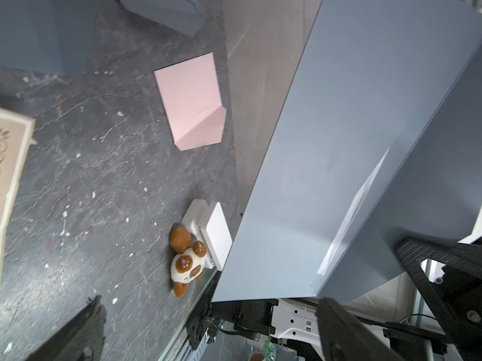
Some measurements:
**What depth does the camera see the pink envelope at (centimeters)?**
43.4 cm

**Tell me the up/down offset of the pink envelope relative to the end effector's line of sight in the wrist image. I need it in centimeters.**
Up: 4.6 cm

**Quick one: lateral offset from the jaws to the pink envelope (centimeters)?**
Left: 4.3 cm

